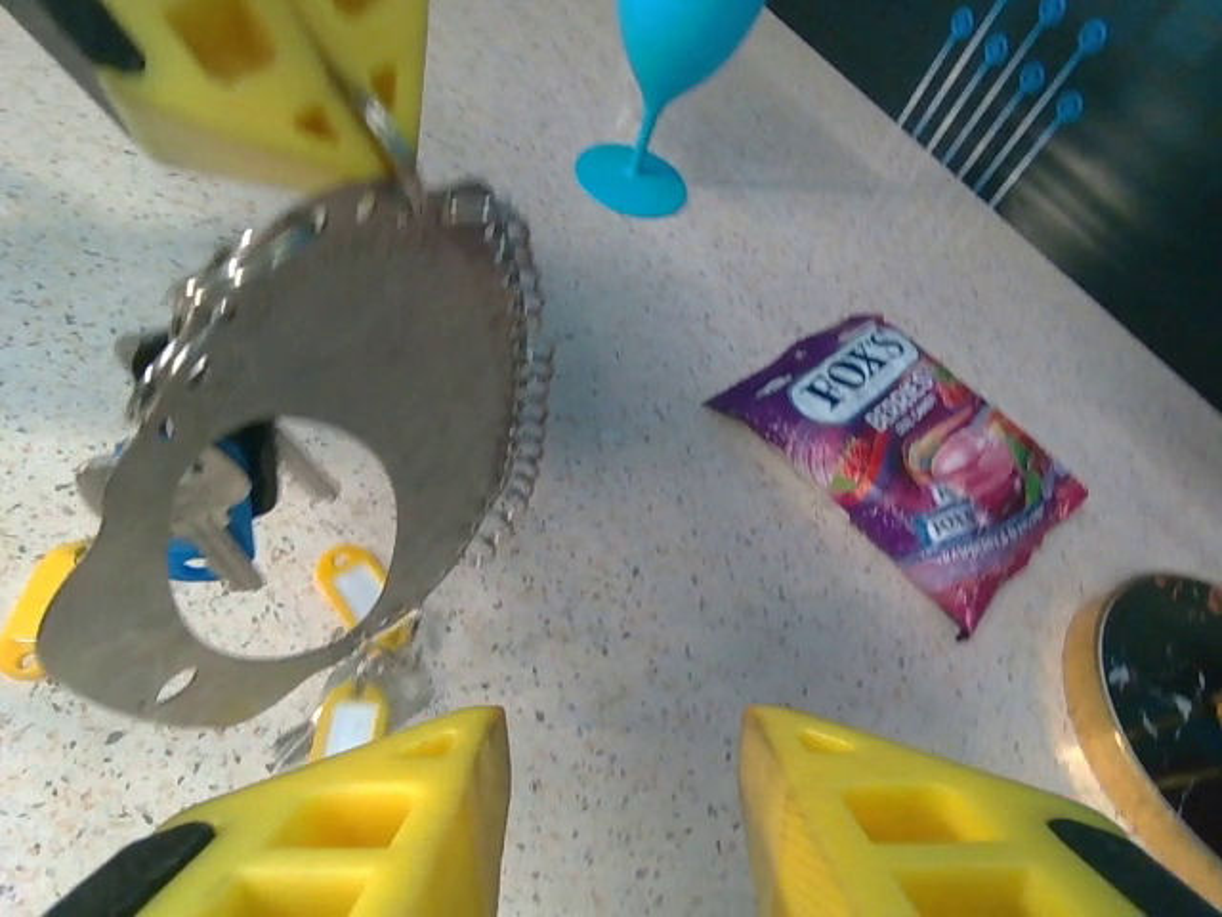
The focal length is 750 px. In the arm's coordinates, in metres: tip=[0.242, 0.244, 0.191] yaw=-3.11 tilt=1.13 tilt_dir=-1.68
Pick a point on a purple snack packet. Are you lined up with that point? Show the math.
Purple snack packet: pixel (898, 459)
Spot straight below the gripper: (470, 915)
Error right in the image ≈ 0.180 m
Error up in the image ≈ 0.189 m
Image right, in the arm's axes = (cos(yaw), sin(yaw)) = (cos(-3.11), sin(-3.11)) = (-1.000, -0.032)
Image up, in the arm's axes = (-sin(yaw), cos(yaw)) = (0.032, -1.000)
Move = error right × image right + error up × image up = 0.180 × (-1.000, -0.032) + 0.189 × (0.032, -1.000) = (-0.174, -0.195) m
Goal = tip + move = (0.242, 0.244) + (-0.174, -0.195) = (0.068, 0.049) m
Distance to move = √((-0.174)² + (-0.195)²) = 0.261 m
Lined up (within 0.02 m)? 0.261 ≥ 0.02, so no
